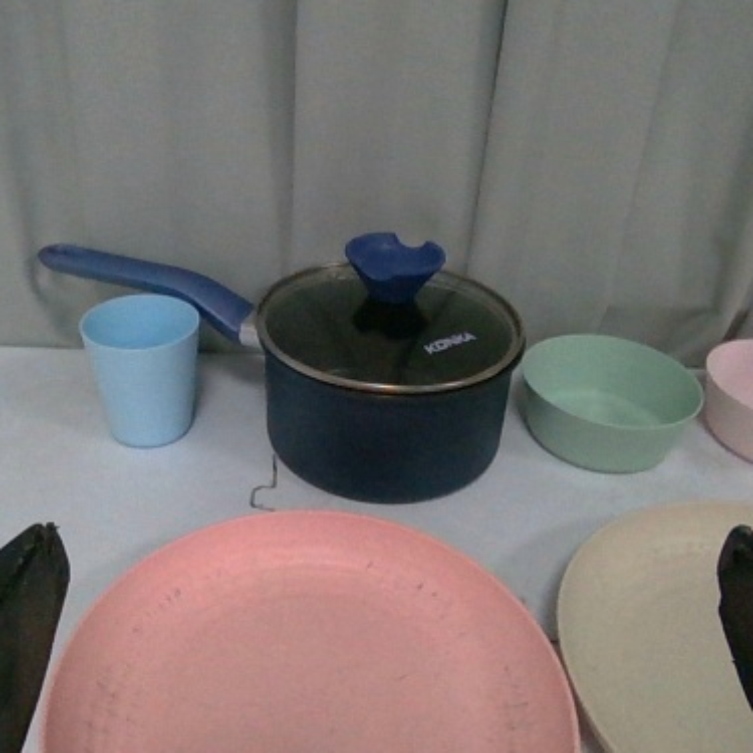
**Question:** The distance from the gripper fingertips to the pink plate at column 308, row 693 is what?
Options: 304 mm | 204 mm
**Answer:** 304 mm

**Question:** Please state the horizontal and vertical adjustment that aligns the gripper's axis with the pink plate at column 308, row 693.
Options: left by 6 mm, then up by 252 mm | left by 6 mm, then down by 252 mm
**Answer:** left by 6 mm, then down by 252 mm

